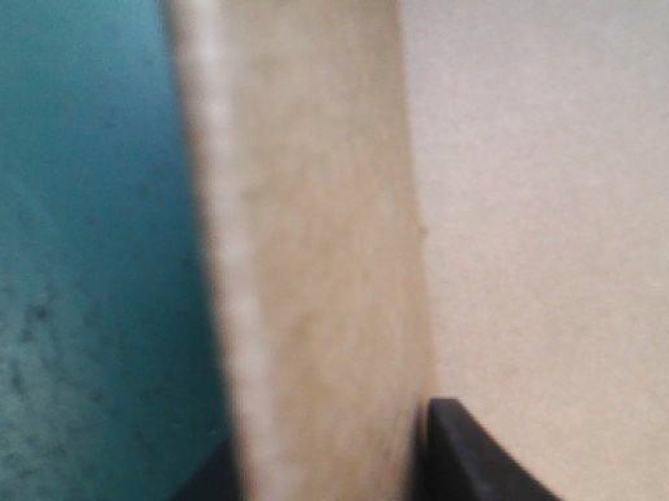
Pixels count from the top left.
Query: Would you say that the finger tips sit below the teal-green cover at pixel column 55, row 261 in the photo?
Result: Yep.
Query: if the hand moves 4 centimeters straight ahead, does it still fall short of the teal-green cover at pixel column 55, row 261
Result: Yep.
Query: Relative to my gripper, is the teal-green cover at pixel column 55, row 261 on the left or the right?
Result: Left.
